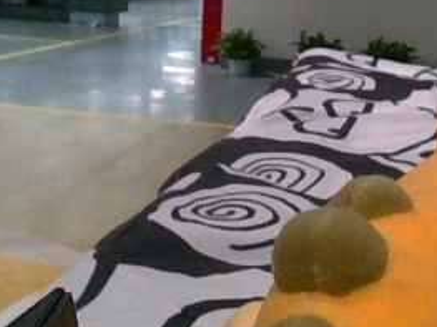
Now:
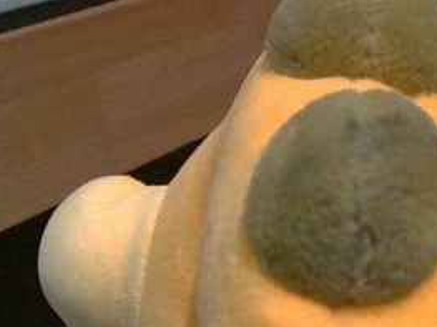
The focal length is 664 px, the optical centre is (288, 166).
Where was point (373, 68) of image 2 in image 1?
moved
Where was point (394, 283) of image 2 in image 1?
moved
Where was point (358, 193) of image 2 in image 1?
moved
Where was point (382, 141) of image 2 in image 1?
moved
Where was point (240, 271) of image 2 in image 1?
moved
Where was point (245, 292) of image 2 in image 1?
moved
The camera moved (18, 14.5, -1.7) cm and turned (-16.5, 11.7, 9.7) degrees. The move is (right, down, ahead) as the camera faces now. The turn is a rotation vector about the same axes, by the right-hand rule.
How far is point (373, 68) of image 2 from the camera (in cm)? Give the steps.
Same point in image 1: it moved, so can't triangulate
Estimated depth ≈ 8.2 cm
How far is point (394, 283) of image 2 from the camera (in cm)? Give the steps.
Same point in image 1: it moved, so can't triangulate
Estimated depth ≈ 6.6 cm
